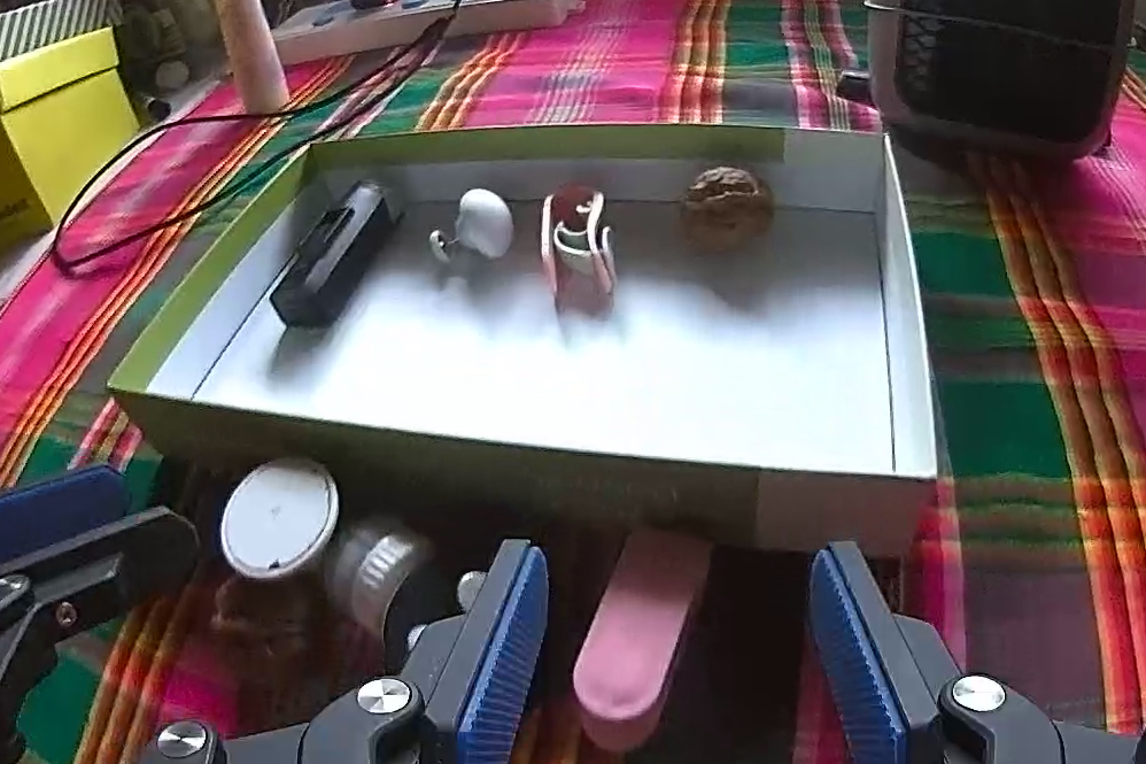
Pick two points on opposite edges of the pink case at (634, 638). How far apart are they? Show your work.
True size ~ 1.9 cm
Opposite edges: (591, 623), (679, 654)
Size in the image = sqrt((679 - 591)**2 + (654 - 623)**2) = 93 px
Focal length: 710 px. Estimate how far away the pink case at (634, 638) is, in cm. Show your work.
Depth = focal length * true size / size in the image = 710 * 1.9 / 93 = 14.5 cm
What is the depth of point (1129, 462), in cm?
17.7
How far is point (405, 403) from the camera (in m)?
0.210
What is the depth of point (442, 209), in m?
0.278
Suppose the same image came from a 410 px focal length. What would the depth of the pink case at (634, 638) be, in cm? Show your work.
Depth = focal length * true size / size in the image = 410 * 1.9 / 93 = 8.4 cm
